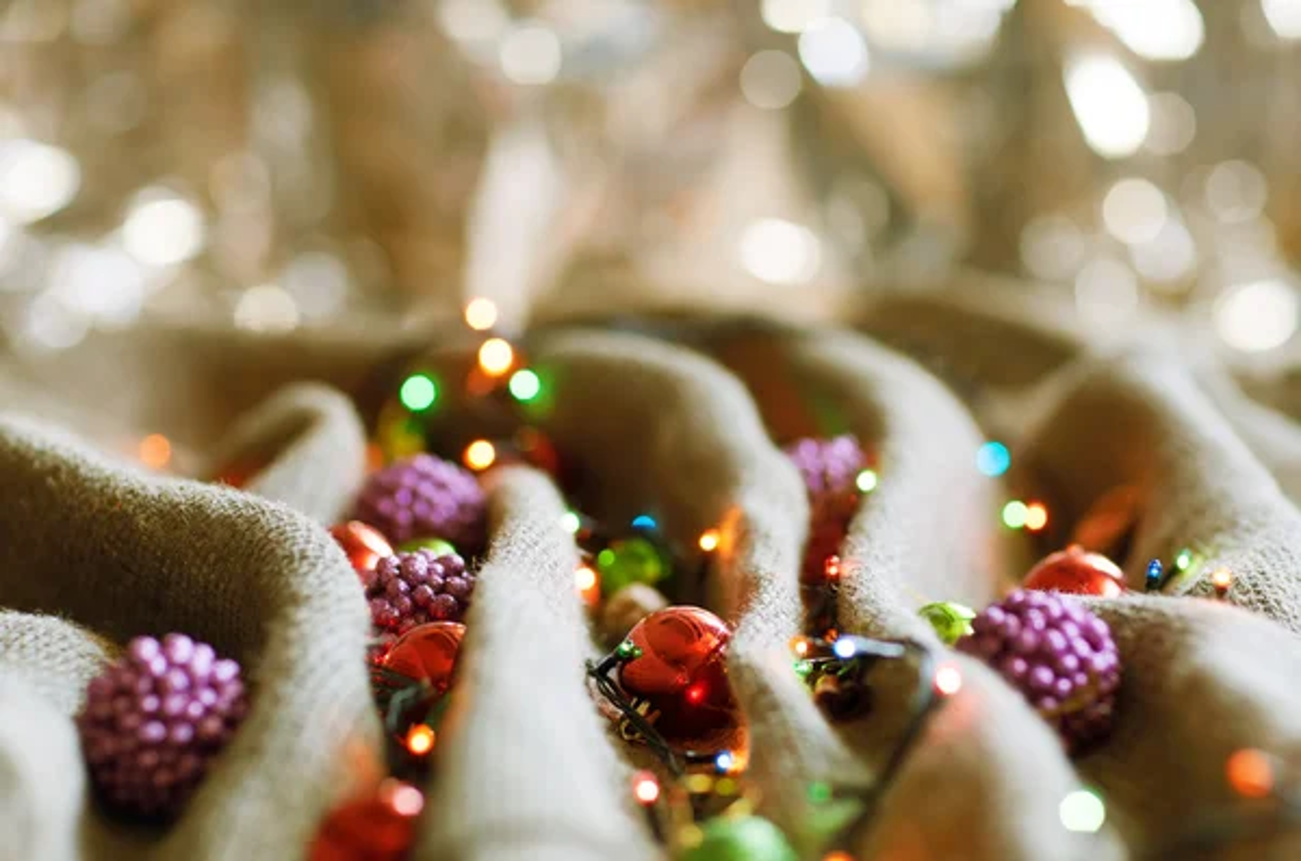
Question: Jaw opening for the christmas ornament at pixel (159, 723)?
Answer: 3.2cm

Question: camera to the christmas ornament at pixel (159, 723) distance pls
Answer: 31.2cm

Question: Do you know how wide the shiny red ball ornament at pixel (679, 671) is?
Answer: 2.5cm

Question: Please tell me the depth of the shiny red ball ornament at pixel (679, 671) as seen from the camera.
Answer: 34.7cm

